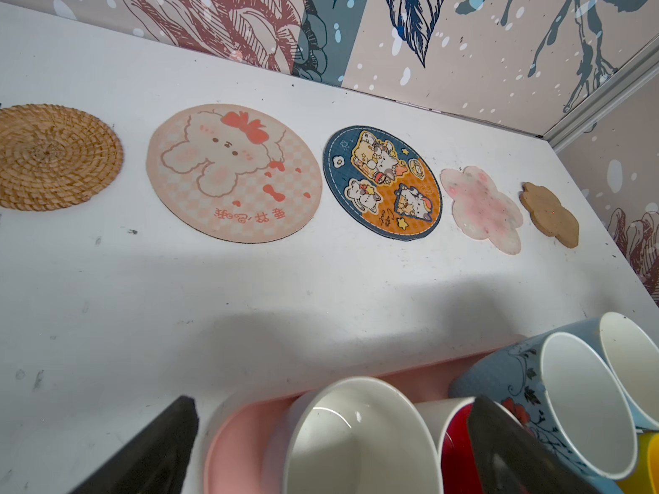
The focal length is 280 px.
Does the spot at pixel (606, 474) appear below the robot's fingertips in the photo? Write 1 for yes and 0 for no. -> 1
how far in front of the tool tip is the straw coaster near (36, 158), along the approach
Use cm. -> 17.6 cm
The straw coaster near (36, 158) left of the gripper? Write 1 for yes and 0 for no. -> 1
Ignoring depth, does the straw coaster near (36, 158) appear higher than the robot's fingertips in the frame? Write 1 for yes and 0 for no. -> 1
